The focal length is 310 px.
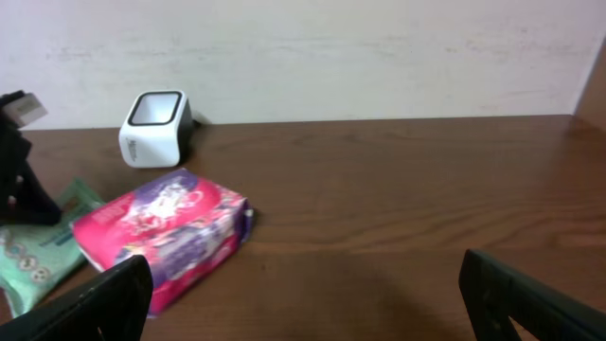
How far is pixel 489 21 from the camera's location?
0.495 m

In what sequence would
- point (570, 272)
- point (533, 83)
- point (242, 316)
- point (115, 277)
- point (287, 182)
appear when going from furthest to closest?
point (533, 83) → point (287, 182) → point (570, 272) → point (242, 316) → point (115, 277)

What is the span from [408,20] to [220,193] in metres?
0.412

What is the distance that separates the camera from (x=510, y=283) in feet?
0.239

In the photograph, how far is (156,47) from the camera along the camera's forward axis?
0.524 meters

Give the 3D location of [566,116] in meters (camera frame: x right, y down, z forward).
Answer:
(0.508, -0.102, 0.580)

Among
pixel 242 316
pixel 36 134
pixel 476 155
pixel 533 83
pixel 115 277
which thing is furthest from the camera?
pixel 36 134

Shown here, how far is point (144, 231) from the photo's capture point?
27.2cm

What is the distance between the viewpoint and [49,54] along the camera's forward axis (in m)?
0.532

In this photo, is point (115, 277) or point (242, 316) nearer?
point (115, 277)

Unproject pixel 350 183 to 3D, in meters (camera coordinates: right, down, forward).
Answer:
(0.069, 0.019, 0.421)

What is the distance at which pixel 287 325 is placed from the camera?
0.250m

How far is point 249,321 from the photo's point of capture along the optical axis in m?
0.253

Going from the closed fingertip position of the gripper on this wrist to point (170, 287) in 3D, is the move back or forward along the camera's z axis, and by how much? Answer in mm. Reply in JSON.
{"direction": "forward", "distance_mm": 160}

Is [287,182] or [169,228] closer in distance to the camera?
[169,228]

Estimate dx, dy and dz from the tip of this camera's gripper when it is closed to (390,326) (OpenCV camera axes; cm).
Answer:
(7.3, 9.2, 15.1)

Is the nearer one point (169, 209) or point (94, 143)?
point (169, 209)

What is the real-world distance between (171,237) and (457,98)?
21.03 inches

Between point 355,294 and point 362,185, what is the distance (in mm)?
172

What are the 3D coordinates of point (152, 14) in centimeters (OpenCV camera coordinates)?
(-24.1, -25.3, 49.8)

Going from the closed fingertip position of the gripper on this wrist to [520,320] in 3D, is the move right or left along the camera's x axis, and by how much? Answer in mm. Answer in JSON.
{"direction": "right", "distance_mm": 51}

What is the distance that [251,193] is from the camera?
40.7cm

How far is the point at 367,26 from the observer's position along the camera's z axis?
502mm

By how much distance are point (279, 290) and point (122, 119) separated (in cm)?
50.1

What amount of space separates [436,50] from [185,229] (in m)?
0.487

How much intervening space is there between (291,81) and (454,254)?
1.262 feet

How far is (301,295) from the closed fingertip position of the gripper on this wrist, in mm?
195
